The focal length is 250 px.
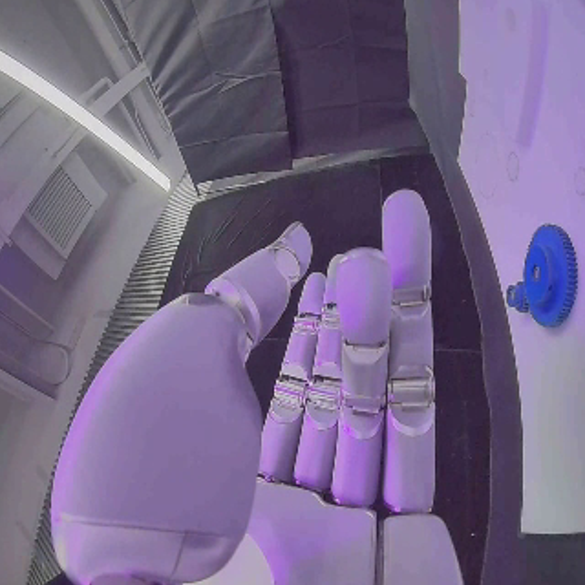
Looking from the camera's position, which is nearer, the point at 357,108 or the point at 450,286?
the point at 450,286

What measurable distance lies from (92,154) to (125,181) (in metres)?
0.412

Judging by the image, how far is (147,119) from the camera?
7.160 feet

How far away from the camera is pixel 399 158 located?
1.135m

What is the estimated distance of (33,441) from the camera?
46.90 inches

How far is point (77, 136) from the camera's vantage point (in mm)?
1421

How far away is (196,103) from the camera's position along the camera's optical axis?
1.116m

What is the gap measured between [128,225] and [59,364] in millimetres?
1302

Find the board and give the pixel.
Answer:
[571, 428]

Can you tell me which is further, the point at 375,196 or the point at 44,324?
the point at 44,324

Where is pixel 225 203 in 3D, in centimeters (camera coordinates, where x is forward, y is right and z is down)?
(129.2, -34.9, -39.2)

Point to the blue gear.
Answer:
[549,276]

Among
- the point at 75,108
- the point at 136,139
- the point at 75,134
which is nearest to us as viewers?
the point at 75,108

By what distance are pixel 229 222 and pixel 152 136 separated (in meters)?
1.928

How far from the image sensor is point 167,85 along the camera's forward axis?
1.078 m

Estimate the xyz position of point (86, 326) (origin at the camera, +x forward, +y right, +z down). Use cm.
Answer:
(176.2, -188.3, 19.3)

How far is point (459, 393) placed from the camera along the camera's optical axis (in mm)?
657

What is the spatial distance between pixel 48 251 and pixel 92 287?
51.2 cm

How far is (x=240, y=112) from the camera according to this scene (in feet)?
3.641
